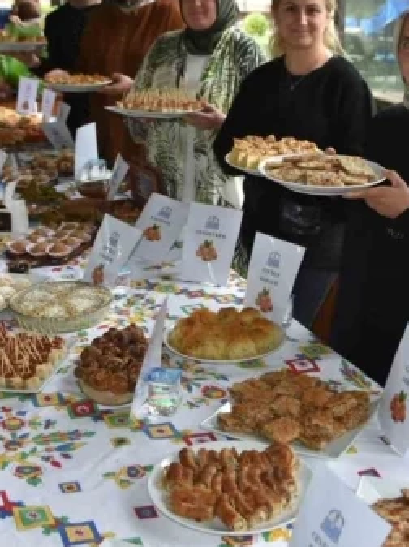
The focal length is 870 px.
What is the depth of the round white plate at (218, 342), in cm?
161.5
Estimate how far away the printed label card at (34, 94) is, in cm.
368.4
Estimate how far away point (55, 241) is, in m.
2.205
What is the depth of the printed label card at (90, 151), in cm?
282.4
